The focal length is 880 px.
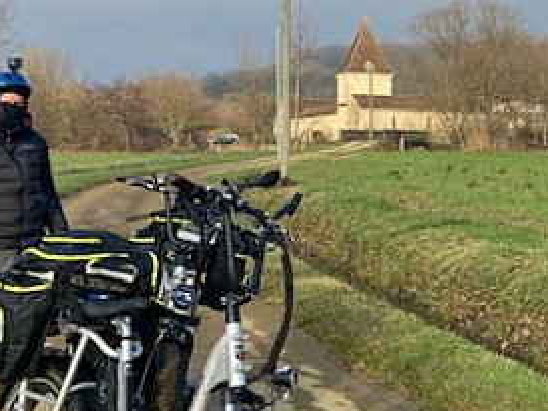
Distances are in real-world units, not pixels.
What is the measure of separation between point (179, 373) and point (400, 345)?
4185 millimetres

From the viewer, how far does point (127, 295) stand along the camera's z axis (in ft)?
12.8

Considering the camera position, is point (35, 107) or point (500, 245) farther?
point (35, 107)

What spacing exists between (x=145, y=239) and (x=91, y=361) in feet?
2.14

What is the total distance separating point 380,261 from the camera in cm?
1317

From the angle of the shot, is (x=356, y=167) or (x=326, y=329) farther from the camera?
(x=356, y=167)

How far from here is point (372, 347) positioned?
783cm

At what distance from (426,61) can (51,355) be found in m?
65.1

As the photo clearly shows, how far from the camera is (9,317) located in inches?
162

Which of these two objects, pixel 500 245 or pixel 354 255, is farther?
pixel 354 255

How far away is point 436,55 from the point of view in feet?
218

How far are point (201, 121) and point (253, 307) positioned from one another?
229ft

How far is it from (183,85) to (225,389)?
256 ft

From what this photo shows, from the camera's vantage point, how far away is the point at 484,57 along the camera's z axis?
61.6m

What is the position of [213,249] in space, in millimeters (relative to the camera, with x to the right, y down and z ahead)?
(-228, 175, 3582)

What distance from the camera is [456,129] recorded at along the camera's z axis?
60.8 metres

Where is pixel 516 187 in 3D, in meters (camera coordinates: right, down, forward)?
(6.70, -0.50, 23.60)

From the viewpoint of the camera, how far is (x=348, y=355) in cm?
778

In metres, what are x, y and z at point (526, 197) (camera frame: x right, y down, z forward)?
(5.93, -0.19, 20.01)

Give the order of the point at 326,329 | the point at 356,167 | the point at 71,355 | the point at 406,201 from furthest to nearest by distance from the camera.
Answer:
1. the point at 356,167
2. the point at 406,201
3. the point at 326,329
4. the point at 71,355

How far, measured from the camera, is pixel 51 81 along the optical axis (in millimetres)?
81501

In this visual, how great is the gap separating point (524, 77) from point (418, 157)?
815 inches

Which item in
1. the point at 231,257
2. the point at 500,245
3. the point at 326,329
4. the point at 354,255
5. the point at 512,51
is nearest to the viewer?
the point at 231,257
